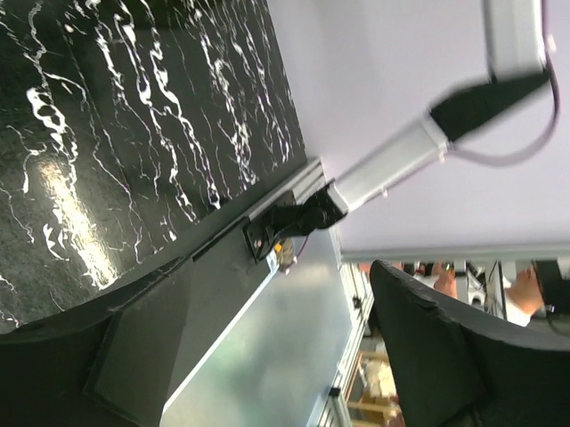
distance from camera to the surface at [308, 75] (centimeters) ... 83
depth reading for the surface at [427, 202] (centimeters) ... 85
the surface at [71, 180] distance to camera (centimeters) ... 34
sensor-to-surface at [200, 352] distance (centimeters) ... 47
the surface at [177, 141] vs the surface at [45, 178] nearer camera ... surface at [45, 178]
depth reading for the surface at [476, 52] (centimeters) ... 69
